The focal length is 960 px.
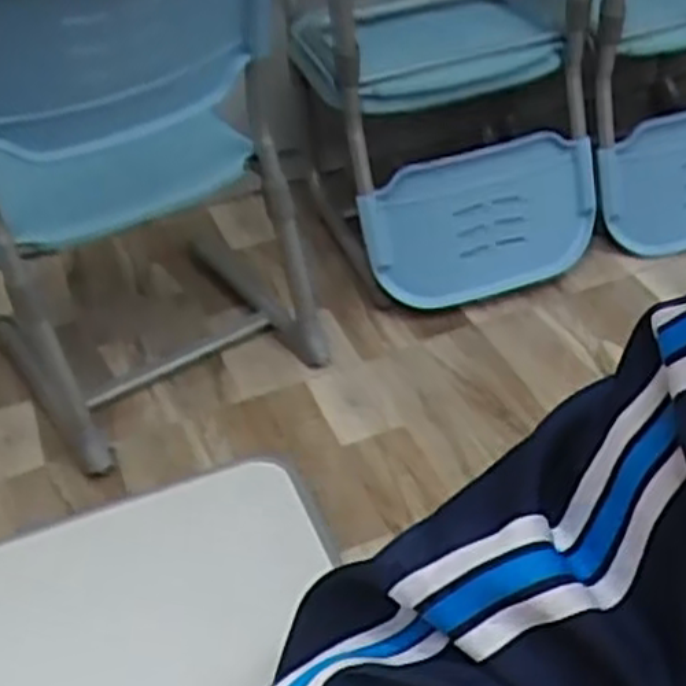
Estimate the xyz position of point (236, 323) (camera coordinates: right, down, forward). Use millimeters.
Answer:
(-179, -33, 1642)

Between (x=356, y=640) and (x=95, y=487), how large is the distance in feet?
3.76

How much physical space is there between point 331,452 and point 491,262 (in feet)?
1.45

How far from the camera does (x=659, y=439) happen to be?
0.29 metres

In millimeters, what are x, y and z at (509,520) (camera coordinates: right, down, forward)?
(53, 56, 298)

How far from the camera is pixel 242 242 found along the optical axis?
1867mm

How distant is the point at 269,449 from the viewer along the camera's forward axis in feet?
4.74

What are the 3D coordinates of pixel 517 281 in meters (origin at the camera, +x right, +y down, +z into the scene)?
(0.301, -0.105, 1.640)

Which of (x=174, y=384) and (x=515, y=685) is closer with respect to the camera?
(x=515, y=685)

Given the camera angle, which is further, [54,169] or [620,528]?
[54,169]

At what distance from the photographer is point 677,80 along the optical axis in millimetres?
1976

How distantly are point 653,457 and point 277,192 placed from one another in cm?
118.7

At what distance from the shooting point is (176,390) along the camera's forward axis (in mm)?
1519

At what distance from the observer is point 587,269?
1653mm

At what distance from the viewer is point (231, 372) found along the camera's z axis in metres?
1.57

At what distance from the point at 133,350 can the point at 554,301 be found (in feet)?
2.33

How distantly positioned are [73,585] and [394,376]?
3.652 feet

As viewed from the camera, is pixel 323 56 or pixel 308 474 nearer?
pixel 308 474

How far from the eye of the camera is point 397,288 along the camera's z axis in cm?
160.7

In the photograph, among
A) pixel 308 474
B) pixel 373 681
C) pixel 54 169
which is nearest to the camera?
pixel 373 681

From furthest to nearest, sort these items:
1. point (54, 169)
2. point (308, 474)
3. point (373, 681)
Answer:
point (308, 474) → point (54, 169) → point (373, 681)

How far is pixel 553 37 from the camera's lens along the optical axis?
4.753 ft

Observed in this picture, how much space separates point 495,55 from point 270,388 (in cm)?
63.1
